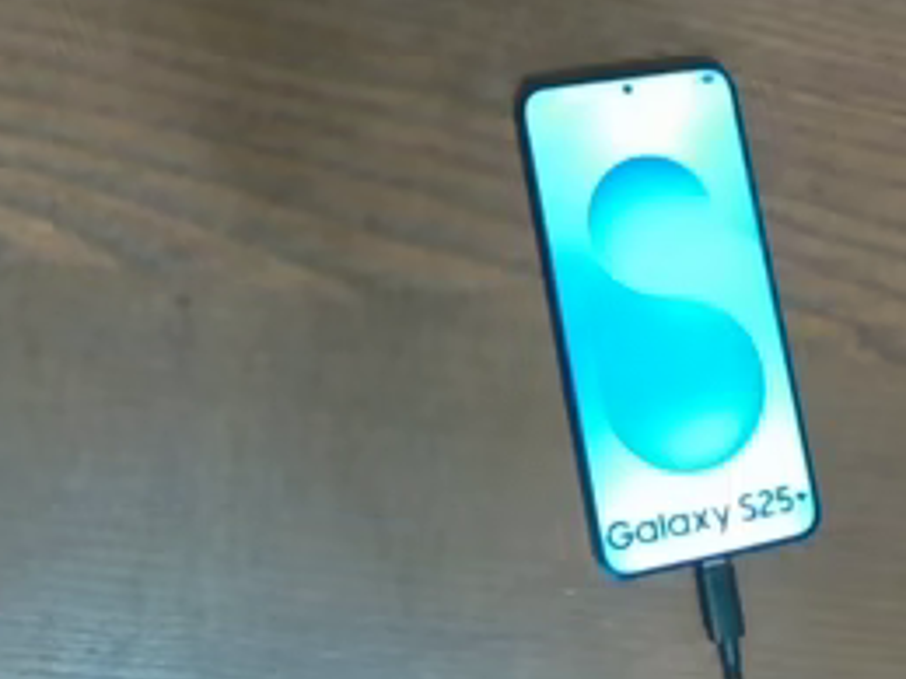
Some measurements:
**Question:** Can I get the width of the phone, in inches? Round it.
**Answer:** 3 inches

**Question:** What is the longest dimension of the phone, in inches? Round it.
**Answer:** 6 inches

